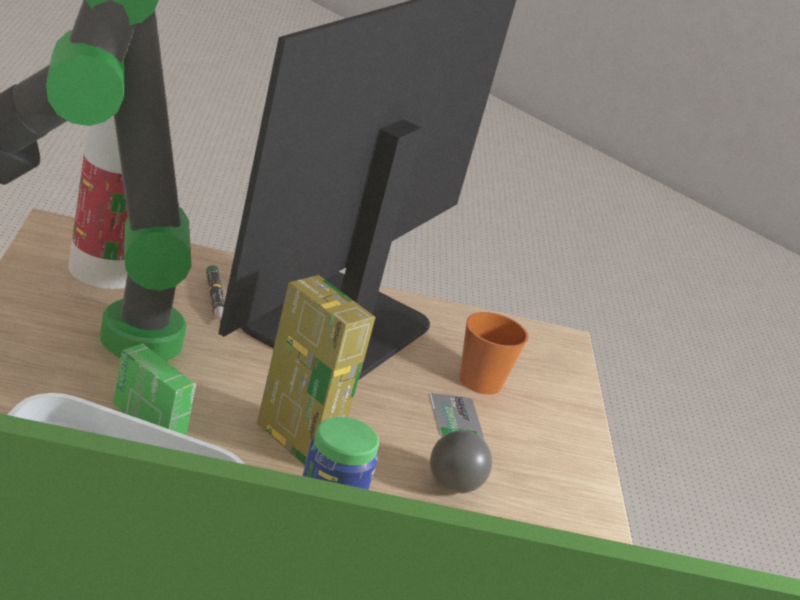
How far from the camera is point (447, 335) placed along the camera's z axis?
1712 mm

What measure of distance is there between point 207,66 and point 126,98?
332.6cm

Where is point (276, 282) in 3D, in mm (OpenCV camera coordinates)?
(-135, -19, 1451)

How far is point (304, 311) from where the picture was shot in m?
1.35

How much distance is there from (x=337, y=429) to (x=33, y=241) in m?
0.61

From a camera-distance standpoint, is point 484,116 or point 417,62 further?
point 484,116

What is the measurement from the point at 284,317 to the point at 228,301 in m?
0.06

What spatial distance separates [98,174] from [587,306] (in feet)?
7.68

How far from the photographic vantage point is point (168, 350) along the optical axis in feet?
4.90

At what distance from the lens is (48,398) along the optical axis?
1342 millimetres

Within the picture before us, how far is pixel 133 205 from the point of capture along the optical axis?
4.644 ft

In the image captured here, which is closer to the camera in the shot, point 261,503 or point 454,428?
point 261,503

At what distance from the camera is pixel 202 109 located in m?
4.26

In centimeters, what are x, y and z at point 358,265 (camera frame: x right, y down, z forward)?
(-4.9, -4.1, 158.3)

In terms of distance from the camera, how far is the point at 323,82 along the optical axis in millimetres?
1343

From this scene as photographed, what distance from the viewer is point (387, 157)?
151.5 cm
